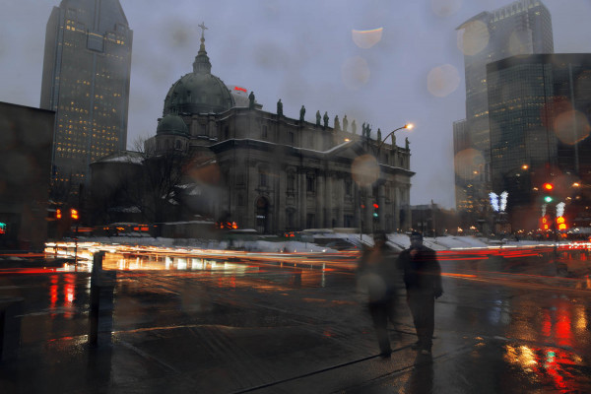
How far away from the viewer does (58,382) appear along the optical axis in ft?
15.2

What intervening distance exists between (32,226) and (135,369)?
3295cm

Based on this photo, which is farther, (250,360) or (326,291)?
(326,291)

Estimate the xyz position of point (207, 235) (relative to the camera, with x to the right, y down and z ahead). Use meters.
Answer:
(-11.11, 4.90, 50.66)

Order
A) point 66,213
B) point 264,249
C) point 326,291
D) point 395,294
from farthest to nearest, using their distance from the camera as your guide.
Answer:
point 264,249 > point 66,213 > point 326,291 > point 395,294

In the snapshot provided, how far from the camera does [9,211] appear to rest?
3111cm

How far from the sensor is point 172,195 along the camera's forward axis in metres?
65.3

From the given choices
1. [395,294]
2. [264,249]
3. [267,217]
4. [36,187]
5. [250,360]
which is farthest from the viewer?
[267,217]

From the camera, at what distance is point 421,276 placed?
6305 millimetres

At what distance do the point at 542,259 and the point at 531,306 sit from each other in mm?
23156

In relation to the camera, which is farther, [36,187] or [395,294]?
[36,187]

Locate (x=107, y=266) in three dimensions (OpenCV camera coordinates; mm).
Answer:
(-8734, 3232, 18703)

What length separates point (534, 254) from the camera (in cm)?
3572

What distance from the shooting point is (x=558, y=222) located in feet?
103

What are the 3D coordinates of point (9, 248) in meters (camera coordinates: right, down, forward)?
(-20.35, 3.68, 28.58)

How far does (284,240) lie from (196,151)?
32.8 metres

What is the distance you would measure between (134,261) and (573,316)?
20354 millimetres

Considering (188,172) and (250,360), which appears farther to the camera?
(188,172)

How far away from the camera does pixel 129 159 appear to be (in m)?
77.1

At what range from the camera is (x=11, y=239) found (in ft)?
101

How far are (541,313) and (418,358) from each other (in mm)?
5142

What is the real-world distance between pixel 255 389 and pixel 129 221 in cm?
7159

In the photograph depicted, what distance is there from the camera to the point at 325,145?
78.0 metres
